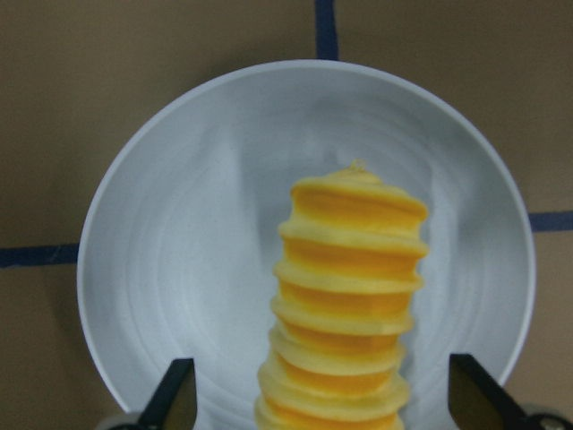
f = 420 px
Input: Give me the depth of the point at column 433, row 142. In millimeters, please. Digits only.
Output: 196
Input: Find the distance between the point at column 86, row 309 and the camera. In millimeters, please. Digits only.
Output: 193
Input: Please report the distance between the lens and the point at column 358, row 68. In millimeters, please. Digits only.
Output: 178
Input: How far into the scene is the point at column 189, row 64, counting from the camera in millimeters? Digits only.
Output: 197
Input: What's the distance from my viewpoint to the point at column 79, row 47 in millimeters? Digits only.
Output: 196
